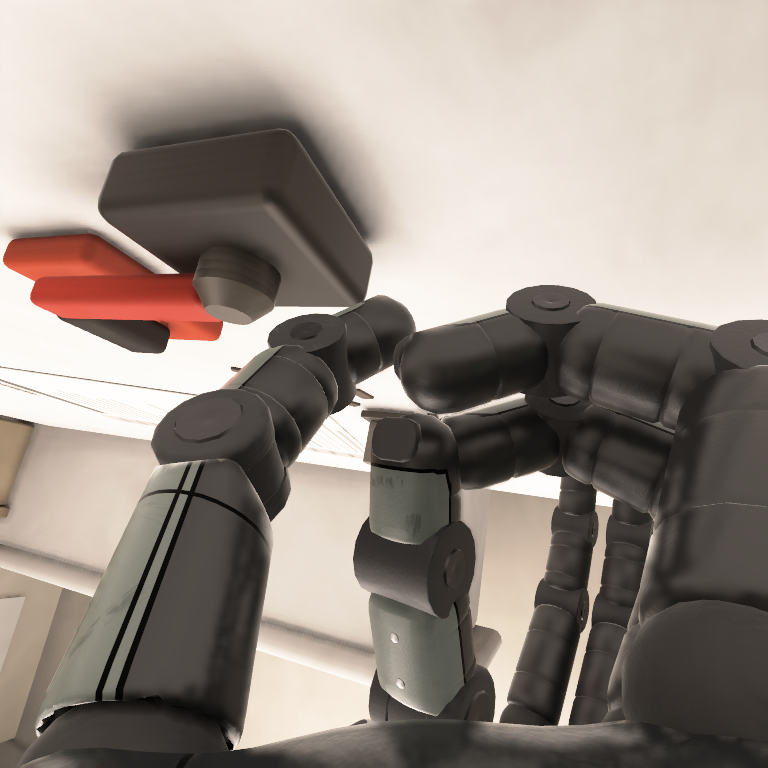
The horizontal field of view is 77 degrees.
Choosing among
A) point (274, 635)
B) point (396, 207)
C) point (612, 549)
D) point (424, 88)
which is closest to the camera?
point (424, 88)

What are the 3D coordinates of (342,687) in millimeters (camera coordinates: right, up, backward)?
(-217, -1588, -2501)

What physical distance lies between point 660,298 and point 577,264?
4.3cm

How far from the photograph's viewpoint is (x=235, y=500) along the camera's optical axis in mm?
71

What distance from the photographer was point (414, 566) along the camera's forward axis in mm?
88

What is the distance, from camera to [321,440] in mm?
820

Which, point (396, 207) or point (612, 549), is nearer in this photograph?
point (396, 207)

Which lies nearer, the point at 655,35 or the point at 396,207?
the point at 655,35

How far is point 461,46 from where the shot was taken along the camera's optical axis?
0.107 meters

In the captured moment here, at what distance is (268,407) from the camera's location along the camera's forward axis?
3.46 inches

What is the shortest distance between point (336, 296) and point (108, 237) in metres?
0.129

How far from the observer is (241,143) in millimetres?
134

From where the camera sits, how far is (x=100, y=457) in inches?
73.48

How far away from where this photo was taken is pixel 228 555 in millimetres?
64

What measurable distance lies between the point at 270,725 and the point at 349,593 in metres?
1.771

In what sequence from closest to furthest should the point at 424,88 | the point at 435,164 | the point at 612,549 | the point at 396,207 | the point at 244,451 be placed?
the point at 244,451
the point at 424,88
the point at 435,164
the point at 396,207
the point at 612,549

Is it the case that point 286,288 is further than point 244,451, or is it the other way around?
point 286,288

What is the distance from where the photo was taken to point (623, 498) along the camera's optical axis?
0.302ft

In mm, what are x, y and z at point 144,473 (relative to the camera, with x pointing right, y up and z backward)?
(-887, -332, -1770)

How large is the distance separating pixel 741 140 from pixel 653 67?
1.33 inches

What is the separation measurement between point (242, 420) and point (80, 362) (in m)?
0.549

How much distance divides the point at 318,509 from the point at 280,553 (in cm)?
18.2

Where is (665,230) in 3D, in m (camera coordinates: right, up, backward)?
(0.091, 0.050, -0.155)
